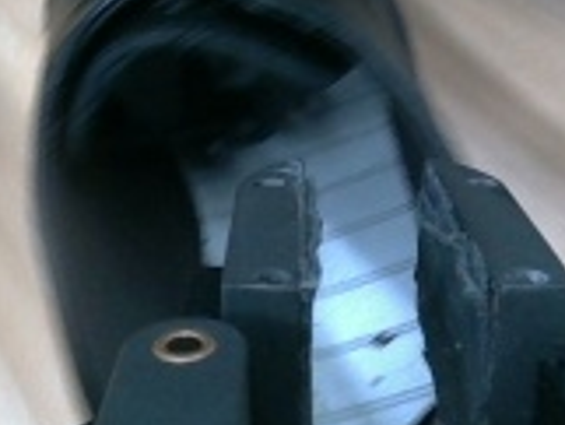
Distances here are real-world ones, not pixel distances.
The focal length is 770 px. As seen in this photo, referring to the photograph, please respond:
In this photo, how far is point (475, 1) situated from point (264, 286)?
20.4 cm

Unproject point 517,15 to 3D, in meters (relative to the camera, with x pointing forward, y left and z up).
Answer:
(0.247, -0.077, 0.065)

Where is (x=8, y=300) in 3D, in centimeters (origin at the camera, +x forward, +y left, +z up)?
(24.3, 8.6, -2.7)

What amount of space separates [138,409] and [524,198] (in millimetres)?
175

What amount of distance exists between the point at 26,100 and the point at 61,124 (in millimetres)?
148

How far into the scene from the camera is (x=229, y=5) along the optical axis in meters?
0.15

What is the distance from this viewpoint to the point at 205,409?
63 mm

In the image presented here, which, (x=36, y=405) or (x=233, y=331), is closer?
(x=233, y=331)

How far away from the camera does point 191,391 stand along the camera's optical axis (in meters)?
0.07

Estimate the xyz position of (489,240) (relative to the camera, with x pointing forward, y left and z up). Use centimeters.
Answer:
(8.2, -2.2, -0.3)

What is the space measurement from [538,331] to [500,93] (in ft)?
0.56

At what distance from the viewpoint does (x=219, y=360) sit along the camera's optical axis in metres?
0.07

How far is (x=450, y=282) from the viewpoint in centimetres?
8.9

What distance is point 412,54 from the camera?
0.25 m

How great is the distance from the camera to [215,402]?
0.210 feet

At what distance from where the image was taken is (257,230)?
8.8 cm

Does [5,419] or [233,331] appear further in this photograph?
[5,419]

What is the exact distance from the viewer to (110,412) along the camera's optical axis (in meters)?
0.06

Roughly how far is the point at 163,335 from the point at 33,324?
178mm

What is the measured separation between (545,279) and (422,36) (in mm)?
190
